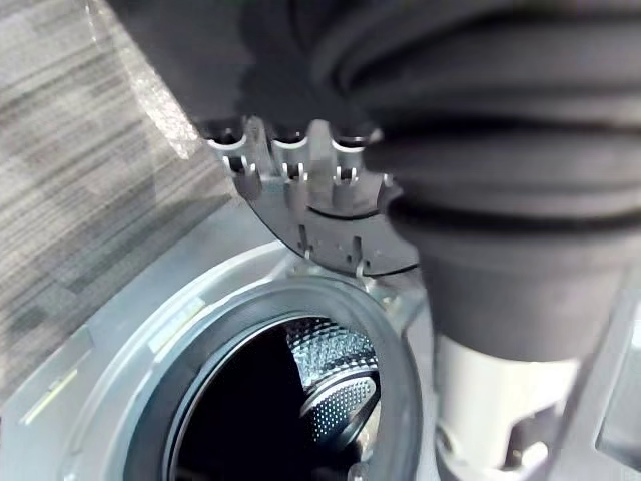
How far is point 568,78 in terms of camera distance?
41 mm

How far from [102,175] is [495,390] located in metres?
0.652

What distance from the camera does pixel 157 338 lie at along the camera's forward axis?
441 mm

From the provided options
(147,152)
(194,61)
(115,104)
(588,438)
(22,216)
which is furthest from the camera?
(147,152)

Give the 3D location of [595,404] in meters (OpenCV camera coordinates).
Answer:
(0.169, 0.100, 0.190)

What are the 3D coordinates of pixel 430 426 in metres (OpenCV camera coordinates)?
(0.077, 0.137, 0.231)

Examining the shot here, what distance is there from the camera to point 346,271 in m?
0.369

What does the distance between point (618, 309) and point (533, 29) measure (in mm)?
271

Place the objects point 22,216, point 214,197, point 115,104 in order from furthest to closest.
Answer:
point 214,197, point 115,104, point 22,216

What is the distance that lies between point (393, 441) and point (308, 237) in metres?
0.228

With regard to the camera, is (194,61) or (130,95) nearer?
(194,61)

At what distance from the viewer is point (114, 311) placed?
1.724 ft

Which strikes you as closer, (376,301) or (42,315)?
(376,301)

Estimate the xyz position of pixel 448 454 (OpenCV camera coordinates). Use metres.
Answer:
(0.030, 0.052, 0.076)

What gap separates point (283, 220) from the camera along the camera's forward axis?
38.6 cm

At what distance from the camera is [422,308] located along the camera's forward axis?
0.999 ft

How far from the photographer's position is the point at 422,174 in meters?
0.057

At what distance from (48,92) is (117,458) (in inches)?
20.57

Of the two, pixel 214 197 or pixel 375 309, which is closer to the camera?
pixel 375 309

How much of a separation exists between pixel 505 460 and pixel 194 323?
0.443 metres

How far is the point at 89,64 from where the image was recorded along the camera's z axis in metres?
0.480

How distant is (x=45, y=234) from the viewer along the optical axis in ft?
1.627

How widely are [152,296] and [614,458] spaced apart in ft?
1.894
